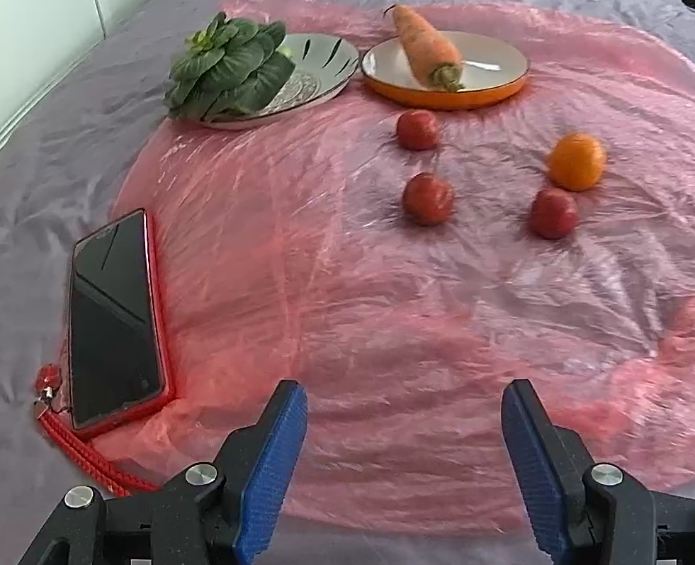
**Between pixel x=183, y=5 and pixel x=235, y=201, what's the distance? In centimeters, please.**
Around 63.9 cm

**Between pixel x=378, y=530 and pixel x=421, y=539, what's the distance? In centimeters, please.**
Around 1.8 cm

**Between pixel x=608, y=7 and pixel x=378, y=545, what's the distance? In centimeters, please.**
Around 91.5 cm

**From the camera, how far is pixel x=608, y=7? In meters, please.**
Around 0.601 m

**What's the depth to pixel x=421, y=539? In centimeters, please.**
Around 15.5 cm

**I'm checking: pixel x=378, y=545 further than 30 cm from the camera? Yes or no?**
No

